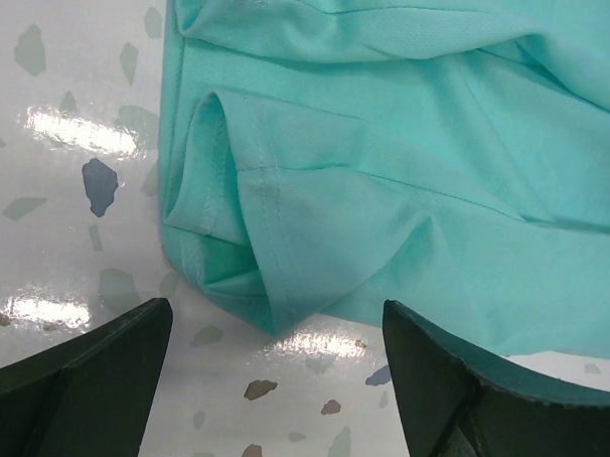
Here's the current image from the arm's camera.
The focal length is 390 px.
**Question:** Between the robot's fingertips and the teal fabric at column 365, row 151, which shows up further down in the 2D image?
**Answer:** the robot's fingertips

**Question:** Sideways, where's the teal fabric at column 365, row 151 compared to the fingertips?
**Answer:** right 0.039m

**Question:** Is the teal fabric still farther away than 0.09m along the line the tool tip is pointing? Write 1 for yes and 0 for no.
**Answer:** 0

